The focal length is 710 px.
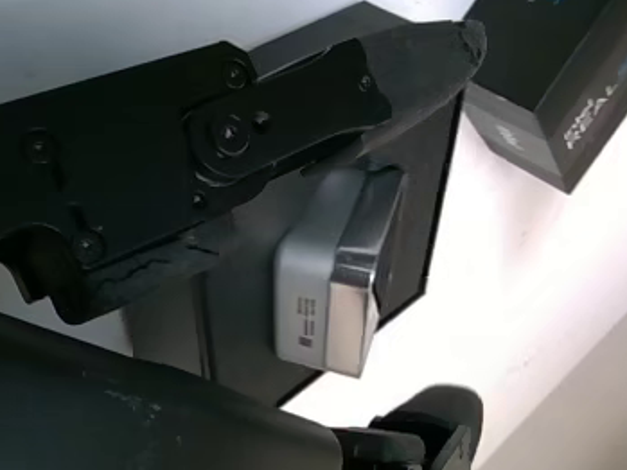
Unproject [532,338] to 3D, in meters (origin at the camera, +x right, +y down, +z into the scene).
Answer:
(0.179, 0.085, 0.581)

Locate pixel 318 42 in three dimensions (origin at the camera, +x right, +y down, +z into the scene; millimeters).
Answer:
(1, -47, 172)

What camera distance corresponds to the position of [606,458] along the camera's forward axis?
91.8cm

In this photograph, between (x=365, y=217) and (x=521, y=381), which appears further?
(x=521, y=381)

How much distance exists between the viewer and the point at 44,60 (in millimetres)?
129

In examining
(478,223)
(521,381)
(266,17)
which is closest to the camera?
(266,17)

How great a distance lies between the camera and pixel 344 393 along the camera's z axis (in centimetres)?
33.4

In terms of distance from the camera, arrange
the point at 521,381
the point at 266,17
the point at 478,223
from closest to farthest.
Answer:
the point at 266,17 → the point at 478,223 → the point at 521,381

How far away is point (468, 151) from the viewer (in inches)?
11.28

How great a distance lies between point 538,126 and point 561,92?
0.040 ft

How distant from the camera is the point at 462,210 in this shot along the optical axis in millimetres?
318

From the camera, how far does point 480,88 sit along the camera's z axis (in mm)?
226

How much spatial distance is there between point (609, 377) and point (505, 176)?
76.5cm

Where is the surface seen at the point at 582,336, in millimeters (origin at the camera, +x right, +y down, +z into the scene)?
(285, 108, 754)

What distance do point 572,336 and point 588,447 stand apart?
0.301 m

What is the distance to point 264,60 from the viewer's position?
0.164 meters

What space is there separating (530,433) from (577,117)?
79.0 cm

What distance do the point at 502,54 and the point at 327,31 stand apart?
7.3cm

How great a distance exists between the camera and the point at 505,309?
470mm

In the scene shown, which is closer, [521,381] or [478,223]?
[478,223]

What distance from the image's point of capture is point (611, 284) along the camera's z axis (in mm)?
708

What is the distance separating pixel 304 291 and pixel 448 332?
25.5 cm
